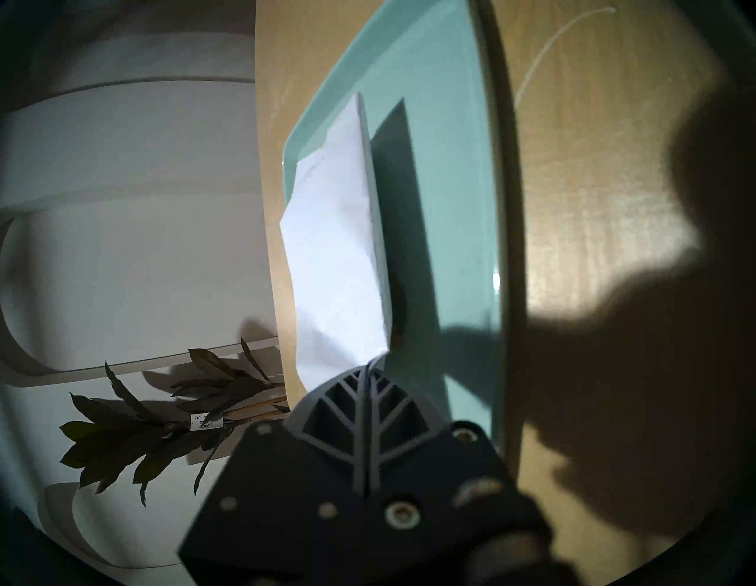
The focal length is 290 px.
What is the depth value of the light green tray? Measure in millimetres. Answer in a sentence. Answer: That's 118 mm.
